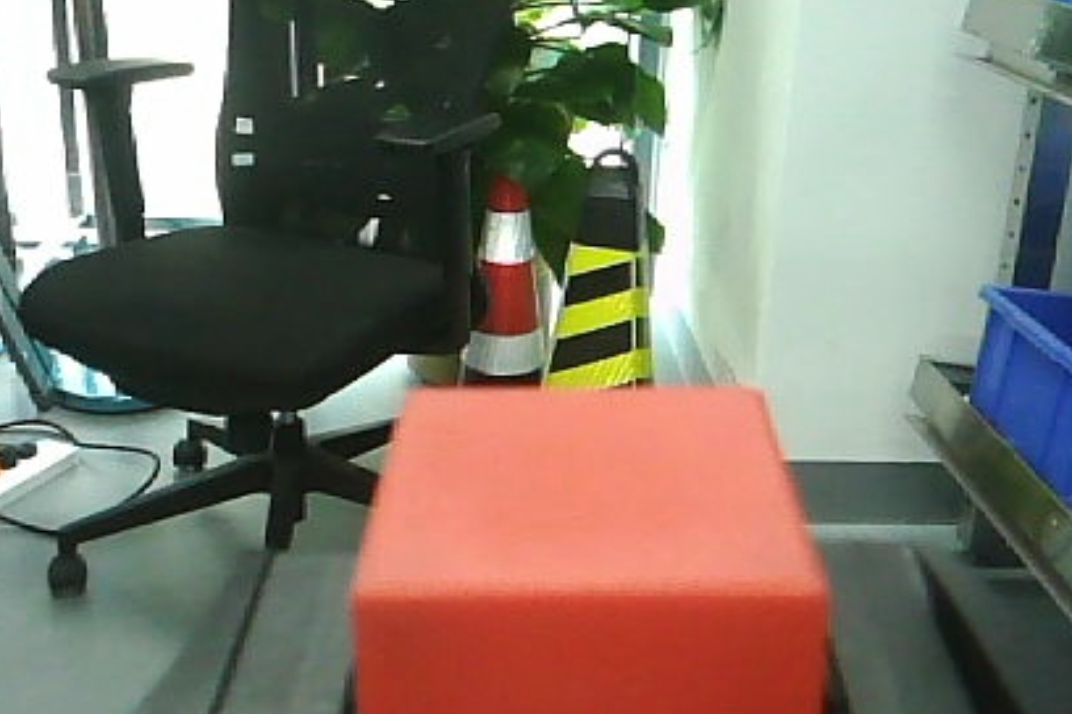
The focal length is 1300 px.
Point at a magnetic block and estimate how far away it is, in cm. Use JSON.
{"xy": [592, 599], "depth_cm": 8.1}
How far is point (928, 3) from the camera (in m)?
1.882
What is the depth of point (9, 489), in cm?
215.1
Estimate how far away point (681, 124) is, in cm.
269.0
